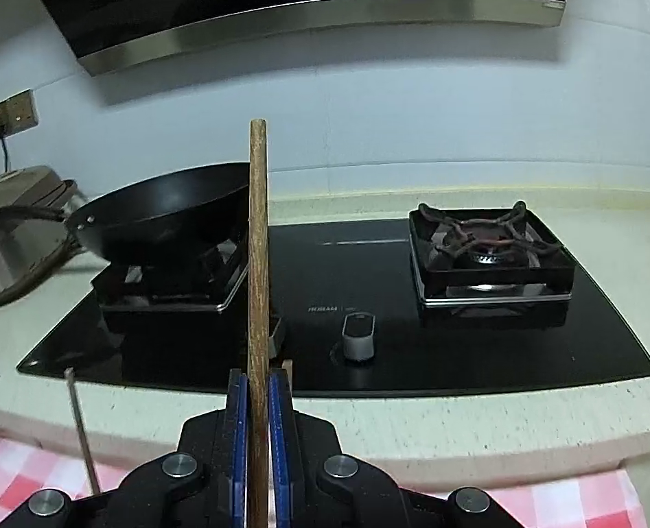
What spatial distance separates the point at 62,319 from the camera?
1.823 ft

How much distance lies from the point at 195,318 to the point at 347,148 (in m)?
0.464

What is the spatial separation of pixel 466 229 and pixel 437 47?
1.231ft

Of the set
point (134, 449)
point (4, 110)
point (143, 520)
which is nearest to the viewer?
point (143, 520)

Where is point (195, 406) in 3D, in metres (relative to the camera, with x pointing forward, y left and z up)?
(0.394, 0.127, -0.144)

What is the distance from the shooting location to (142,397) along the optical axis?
409mm

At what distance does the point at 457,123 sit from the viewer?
2.538 ft

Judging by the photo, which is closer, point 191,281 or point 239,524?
point 239,524

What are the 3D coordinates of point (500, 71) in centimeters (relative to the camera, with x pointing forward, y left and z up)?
(71.7, -35.5, 37.0)

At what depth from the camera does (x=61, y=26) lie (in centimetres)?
58.0

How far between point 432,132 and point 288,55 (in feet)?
1.027

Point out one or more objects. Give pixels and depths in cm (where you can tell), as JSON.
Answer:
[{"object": "lighter wooden chopstick", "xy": [258, 252]}, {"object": "gas burner", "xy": [490, 245], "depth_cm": 54.0}, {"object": "black cooktop", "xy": [387, 334], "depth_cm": 47.5}]

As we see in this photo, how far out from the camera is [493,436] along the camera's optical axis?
331 millimetres

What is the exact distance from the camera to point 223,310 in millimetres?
551

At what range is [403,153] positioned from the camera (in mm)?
812

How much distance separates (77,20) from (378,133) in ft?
2.002

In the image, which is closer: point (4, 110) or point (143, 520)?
point (143, 520)

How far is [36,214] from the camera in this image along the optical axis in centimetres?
56.9
